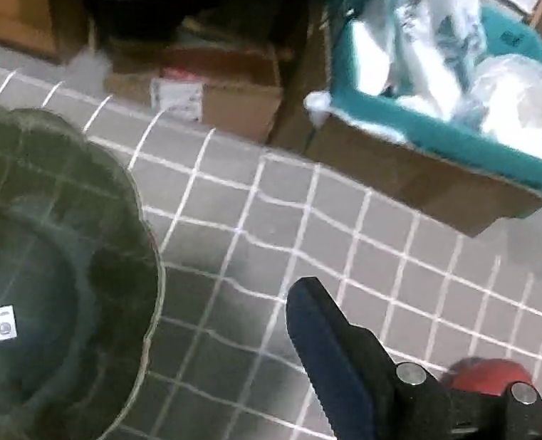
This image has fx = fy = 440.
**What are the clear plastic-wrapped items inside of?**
They're in the teal bin.

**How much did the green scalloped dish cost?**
Can't tell from a photo.

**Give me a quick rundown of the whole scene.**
A wrist-camera view looks down at a grey surface with a white grid pattern. A dark green scalloped dish is on the left, a teal bin holding clear plastic-wrapped items is at the top right, and cardboard boxes are along the top. A dark gripper part pokes in at the bottom, near a rounded red object.

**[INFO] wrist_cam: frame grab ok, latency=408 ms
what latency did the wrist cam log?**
It logged a latency of 408 ms.

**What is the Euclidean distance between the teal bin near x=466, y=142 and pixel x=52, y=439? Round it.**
~44 centimeters

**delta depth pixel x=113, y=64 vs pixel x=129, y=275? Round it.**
Close to 42 centimeters.

